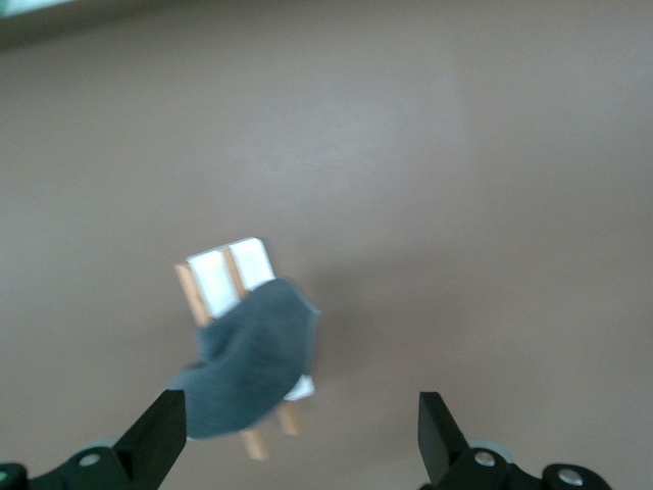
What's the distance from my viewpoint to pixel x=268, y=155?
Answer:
0.541 m
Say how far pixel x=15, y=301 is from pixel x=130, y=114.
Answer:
0.304 m
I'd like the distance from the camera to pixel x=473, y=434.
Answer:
0.600 m
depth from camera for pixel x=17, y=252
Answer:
0.536 m
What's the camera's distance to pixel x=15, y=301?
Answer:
0.543 m
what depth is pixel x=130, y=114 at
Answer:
0.525 m
